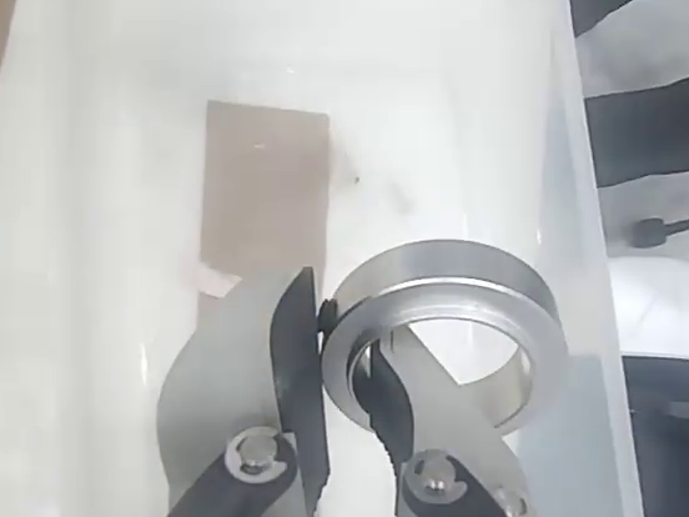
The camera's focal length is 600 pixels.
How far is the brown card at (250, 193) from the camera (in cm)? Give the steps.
Actual size ≈ 6.2 cm
Opposite edges: (203, 189), (328, 201)
Apparent size = √((328 - 203)² + (201 - 189)²) = 126 px
Depth = focal length · actual size / apparent size = 600 · 6.2 / 126 = 29.5 cm
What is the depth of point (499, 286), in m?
0.12
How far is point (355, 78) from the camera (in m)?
0.32
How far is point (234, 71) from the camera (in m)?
0.30
